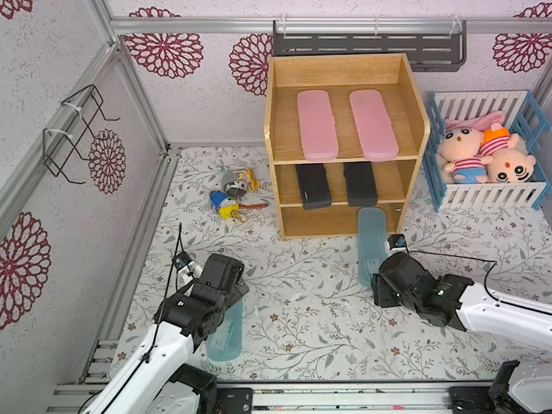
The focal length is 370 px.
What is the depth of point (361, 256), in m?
0.957
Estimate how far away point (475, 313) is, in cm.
56.2
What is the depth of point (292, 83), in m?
0.915
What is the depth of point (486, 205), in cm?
107.2
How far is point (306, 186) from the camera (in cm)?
88.9
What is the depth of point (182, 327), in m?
0.546
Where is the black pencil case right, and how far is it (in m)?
(362, 172), 0.925 m
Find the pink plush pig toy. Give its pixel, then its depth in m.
(460, 142), 1.035 m
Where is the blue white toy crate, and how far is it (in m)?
(526, 117), 1.154 m
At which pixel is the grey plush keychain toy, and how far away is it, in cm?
(234, 188), 105.5 cm
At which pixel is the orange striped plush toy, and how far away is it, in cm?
(506, 161), 101.0 cm
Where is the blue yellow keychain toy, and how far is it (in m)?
(228, 208), 1.028 m
